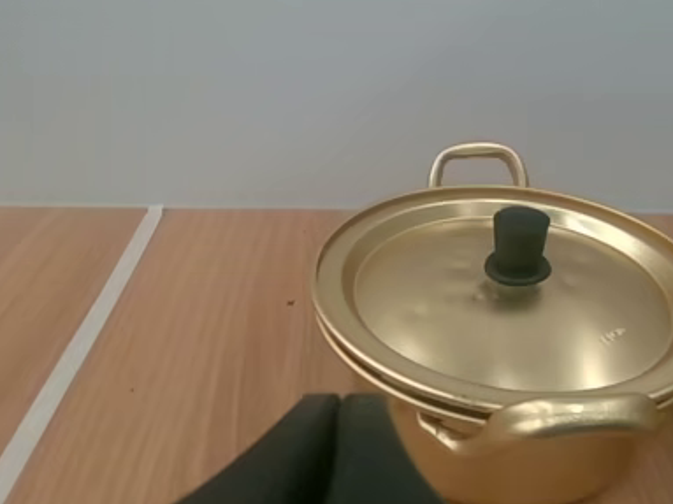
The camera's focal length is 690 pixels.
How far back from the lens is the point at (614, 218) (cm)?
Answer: 32.2 cm.
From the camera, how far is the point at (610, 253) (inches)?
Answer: 12.0 in.
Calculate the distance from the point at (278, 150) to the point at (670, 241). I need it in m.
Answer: 0.269 m.
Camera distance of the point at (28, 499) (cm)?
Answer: 28.5 cm.
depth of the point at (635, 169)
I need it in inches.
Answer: 18.3 in.
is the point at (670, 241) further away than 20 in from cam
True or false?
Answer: False.
